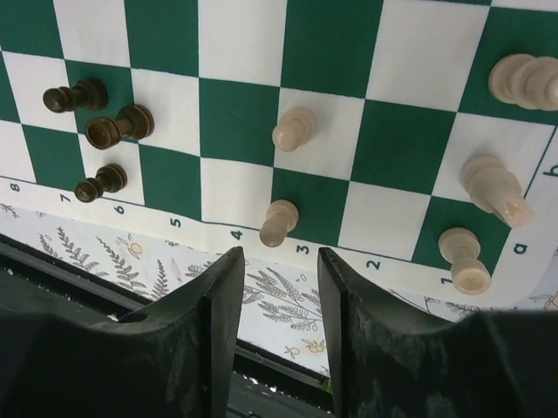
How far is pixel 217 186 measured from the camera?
0.178m

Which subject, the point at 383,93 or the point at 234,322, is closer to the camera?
the point at 234,322

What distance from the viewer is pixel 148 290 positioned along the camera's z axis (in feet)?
0.743

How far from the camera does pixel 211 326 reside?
0.084 metres

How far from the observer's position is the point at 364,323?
69 mm

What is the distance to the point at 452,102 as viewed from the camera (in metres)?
0.136

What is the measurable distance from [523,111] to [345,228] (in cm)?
8.8

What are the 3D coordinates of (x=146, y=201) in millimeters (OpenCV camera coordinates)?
(-77, -6, 193)

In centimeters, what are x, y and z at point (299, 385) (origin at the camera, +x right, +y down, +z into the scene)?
(1.2, 11.9, 23.3)

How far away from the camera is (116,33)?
15.6 centimetres

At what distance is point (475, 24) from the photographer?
12.3cm

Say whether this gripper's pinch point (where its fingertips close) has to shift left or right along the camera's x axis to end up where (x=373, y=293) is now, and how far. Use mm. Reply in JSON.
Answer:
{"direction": "right", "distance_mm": 26}

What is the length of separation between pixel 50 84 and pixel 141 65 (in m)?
0.057

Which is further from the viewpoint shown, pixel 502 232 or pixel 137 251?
pixel 137 251

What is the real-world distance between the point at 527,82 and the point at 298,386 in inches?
8.47

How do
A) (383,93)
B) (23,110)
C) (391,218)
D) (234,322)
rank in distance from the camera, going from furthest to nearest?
(23,110) > (391,218) > (383,93) > (234,322)

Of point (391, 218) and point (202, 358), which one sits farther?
point (391, 218)

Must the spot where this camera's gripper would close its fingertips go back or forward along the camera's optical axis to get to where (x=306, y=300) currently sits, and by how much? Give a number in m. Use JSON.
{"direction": "forward", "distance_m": 0.049}

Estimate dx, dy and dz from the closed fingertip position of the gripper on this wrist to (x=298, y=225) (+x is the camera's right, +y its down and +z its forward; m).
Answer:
(0.010, -0.013, 0.028)

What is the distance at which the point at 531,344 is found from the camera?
1.22 inches

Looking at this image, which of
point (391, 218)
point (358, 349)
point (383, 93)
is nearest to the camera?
point (358, 349)

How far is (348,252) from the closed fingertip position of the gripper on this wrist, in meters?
0.045

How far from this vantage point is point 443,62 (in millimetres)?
131

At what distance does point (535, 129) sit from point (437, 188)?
4.2 centimetres

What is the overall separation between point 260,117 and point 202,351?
4.35 inches

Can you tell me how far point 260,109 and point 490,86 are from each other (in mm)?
93

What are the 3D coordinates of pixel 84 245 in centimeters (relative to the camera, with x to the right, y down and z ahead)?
(-13.1, 2.1, 22.3)
